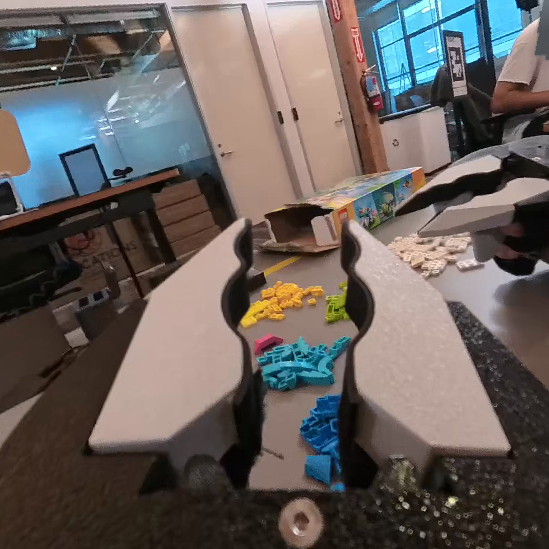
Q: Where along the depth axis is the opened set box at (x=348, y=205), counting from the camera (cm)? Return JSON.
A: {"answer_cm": 59}
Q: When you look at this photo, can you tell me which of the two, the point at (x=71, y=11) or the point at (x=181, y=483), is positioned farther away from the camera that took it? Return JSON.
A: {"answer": "point at (x=71, y=11)"}
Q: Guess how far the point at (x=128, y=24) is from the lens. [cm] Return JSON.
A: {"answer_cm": 363}
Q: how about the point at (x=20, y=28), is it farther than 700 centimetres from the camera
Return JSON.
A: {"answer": false}
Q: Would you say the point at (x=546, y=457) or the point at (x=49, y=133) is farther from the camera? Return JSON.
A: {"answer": "point at (x=49, y=133)"}
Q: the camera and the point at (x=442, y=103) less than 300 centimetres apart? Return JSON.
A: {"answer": true}
